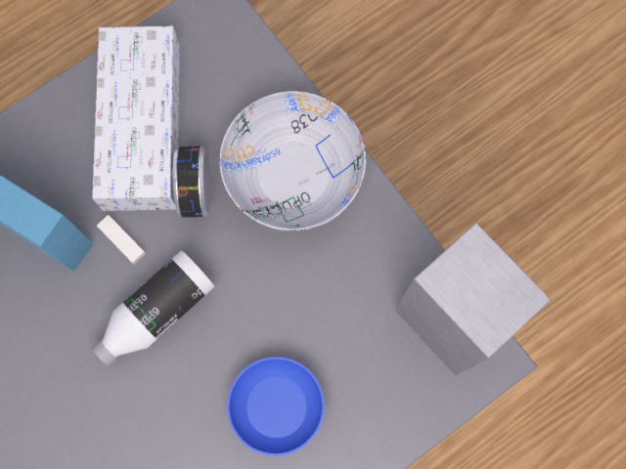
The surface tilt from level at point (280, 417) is 0 degrees.
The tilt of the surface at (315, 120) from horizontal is 47 degrees.
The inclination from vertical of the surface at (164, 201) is 1 degree.
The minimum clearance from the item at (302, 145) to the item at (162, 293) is 8.2 centimeters.
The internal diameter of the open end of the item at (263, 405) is 10.6 centimeters.
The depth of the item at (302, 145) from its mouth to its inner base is 5.7 centimeters.
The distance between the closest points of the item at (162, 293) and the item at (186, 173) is 4.0 centimeters.
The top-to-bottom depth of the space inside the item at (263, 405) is 2.8 centimeters.
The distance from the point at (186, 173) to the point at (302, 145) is 16.9 centimeters.
